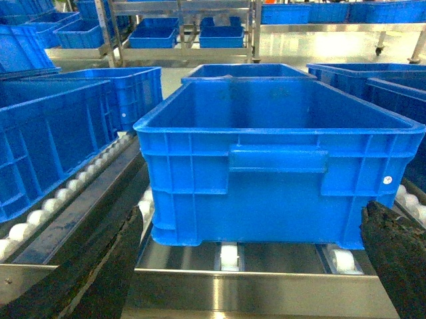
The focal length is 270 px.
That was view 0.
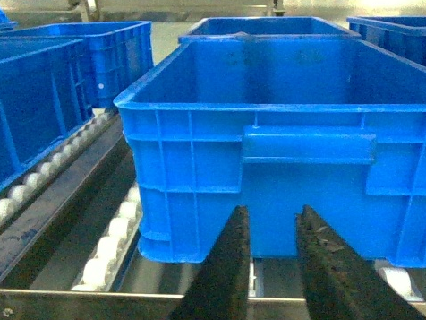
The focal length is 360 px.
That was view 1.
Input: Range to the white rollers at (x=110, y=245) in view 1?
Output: About 0.392 metres.
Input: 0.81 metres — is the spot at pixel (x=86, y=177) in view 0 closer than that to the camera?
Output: Yep.
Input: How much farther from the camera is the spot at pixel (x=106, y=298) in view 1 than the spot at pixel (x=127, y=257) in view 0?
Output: 0.219 metres.
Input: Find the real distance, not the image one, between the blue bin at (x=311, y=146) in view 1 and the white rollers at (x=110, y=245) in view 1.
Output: About 0.245 metres.
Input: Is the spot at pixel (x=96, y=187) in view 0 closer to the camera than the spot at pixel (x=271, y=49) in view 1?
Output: Yep.
